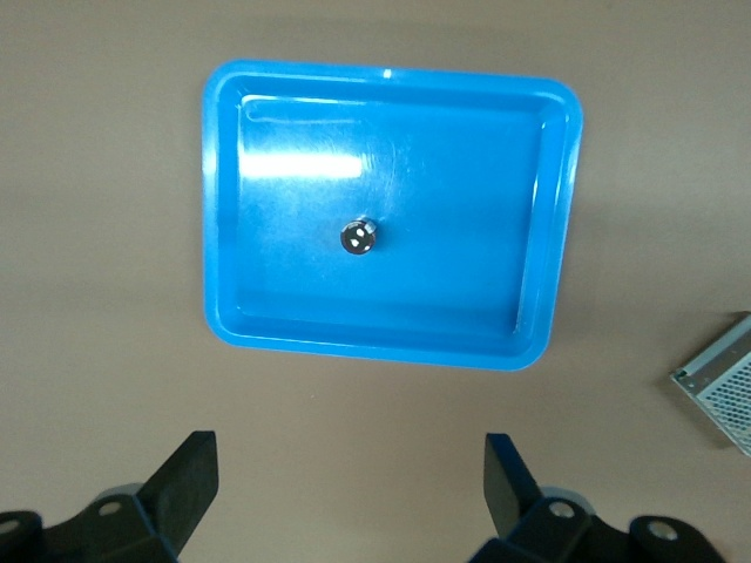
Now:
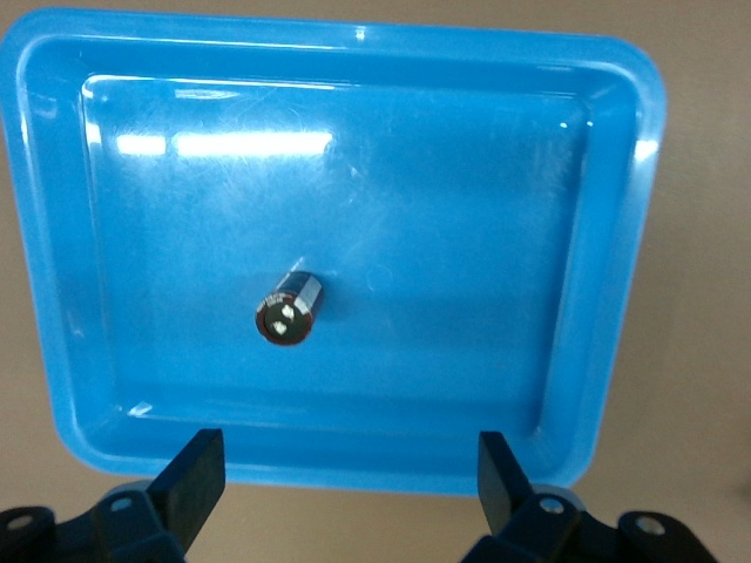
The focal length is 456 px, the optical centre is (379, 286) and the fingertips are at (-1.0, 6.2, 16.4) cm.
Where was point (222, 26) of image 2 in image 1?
[328, 68]
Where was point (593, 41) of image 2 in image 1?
[539, 81]
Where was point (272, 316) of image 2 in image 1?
[351, 235]
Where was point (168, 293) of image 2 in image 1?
[279, 230]
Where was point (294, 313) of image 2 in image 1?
[364, 233]
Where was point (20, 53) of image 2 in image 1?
[218, 83]
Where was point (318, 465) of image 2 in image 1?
[369, 342]
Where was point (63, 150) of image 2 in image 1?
[229, 138]
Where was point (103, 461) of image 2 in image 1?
[229, 337]
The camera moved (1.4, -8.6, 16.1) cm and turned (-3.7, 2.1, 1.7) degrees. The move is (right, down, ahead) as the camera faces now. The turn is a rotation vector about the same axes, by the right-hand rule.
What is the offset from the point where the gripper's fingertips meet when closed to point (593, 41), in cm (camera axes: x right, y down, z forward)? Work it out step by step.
Same point in image 1: (539, 81)
Lens distortion: small
Corrected for the turn = (539, 81) rotated by (3.7, -2.1, -1.7) degrees = (519, 43)
Parallax in x = 519 - 593 = -74 px
Pixels from centre = 519 - 379 = 140 px
Depth = (focal length · move right - pixels from centre · move ahead) / parallax = (456 · 1.4 - 140 · 16.1) / (-74) = (638.4 - 2254) / (-74) = -1615.6 / (-74) = 21.8 cm
Right of the camera ≈ 10.4 cm
Down from the camera ≈ -11.9 cm
Offset = (right, down, depth) - fingertips = (10.4, -11.9, 21.8) - (-1.0, 6.2, 16.4) = (11.4, -18.1, 5.4) cm
If I closed now, would that point be between the fingertips? no
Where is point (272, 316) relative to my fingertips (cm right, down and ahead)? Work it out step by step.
Same point in image 1: (351, 235)
Lens distortion: small
Corrected for the turn = (351, 235) rotated by (3.7, -2.1, -1.7) degrees = (332, 206)
Parallax in y = 206 - 316 = -110 px
Pixels from centre = 206 - 286 = -80 px
Depth = (focal length · move down - pixels from centre · move ahead) / parallax = (456 · (-8.6) - (-80) · 16.1) / (-110) = (-3921.6 - (-1288)) / (-110) = -2633.6 / (-110) = 23.9 cm
Right of the camera = (x - centre x) · depth / focal length = (272 - 379) · 23.9 / 456 = -5.6 cm
Down from the camera = (y - centre y) · depth / focal length = (316 - 286) · 23.9 / 456 = 1.6 cm
Offset = (right, down, depth) - fingertips = (-5.6, 1.6, 23.9) - (-1.0, 6.2, 16.4) = (-4.6, -4.6, 7.5) cm
If I closed now, would that point be between the fingertips? no
